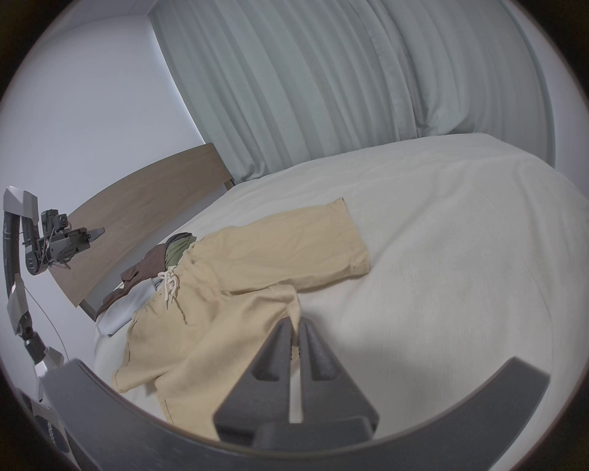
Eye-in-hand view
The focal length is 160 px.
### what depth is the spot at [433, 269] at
5.4 in

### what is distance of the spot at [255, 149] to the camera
46.7 in

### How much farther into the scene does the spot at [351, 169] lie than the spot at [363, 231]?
12.6 in

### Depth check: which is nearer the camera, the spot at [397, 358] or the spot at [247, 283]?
the spot at [397, 358]

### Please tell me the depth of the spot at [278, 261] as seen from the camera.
9.4 in

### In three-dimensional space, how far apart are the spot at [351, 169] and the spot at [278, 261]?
19.5 in

